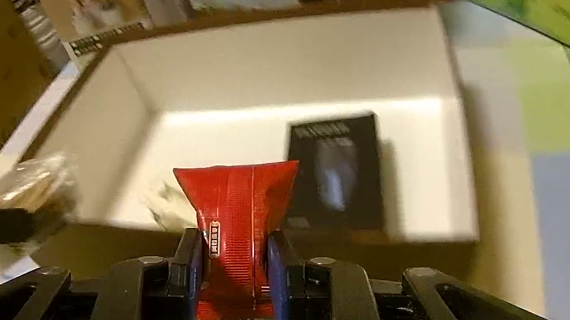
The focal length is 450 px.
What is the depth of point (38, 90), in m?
1.400
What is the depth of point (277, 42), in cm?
42.8
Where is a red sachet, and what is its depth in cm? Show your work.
Pixel: (240, 204)
Edges: (235, 166), (245, 319)
Size in pixels = √((245 − 235)² + (319 − 166)²) = 153 px
True size ≈ 4.8 cm
Distance from the camera = focal length × true size ÷ size in pixels = 450 × 4.8 ÷ 153 = 14.1 cm
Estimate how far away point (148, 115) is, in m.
0.539
